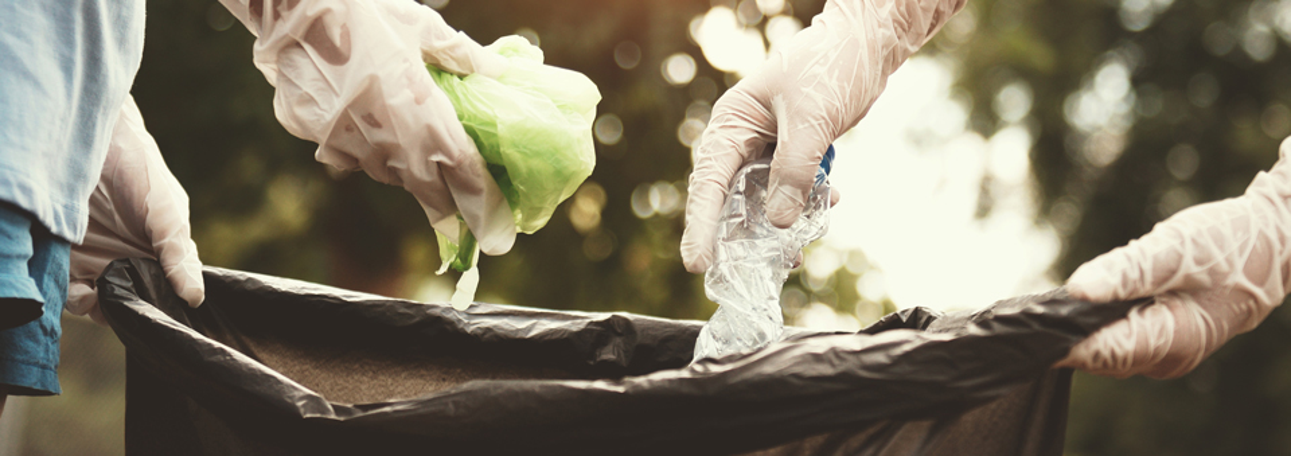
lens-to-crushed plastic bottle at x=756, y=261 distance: 657mm
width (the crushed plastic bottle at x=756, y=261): 54mm
